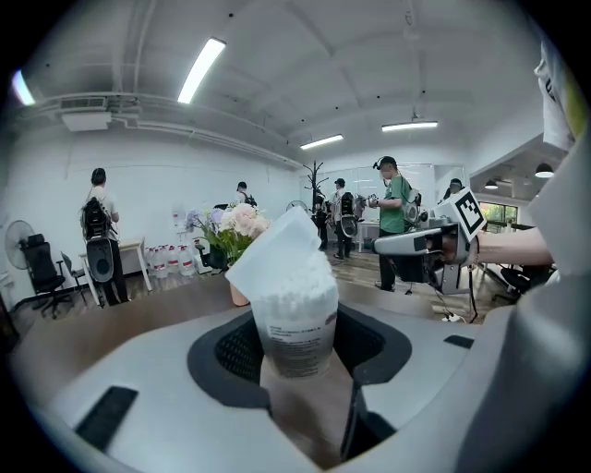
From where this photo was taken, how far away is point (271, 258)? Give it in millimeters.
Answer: Estimated at 62 millimeters.
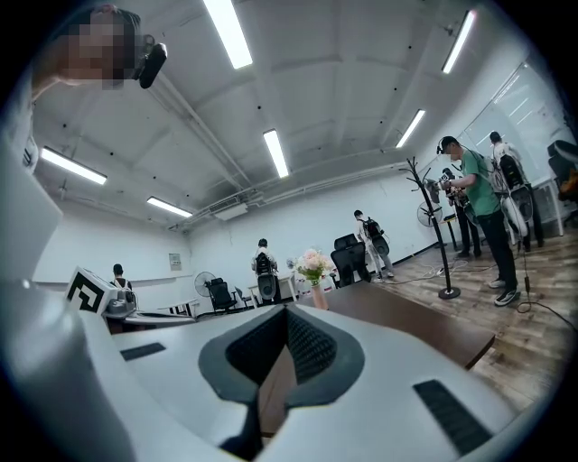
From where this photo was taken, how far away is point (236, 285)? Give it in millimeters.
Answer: Estimated at 3587 millimeters.
